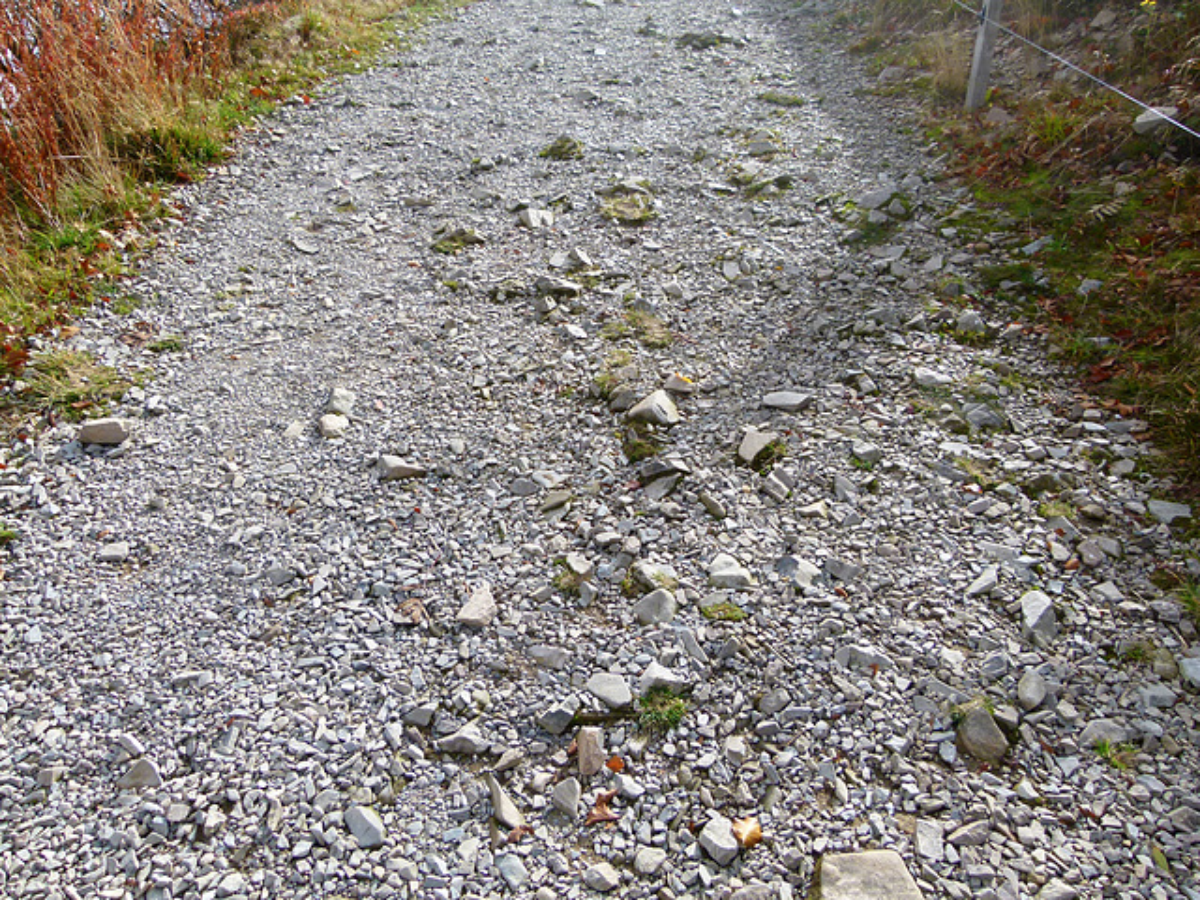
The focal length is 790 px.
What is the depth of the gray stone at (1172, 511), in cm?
414.8
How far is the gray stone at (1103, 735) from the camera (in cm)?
331.4
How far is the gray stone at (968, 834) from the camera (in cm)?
300.0
